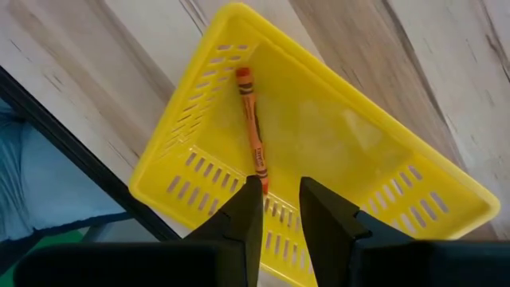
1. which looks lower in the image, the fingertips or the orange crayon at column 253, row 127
The fingertips are lower in the image.
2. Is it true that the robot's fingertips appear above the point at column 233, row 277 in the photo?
Yep.
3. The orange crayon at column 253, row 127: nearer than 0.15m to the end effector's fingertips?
yep
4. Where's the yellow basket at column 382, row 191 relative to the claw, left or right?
Right.
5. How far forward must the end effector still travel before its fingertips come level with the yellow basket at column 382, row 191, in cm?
Something like 6.0cm.
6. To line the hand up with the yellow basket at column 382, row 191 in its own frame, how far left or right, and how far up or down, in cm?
Go 7.5cm to the right and 3.8cm down.
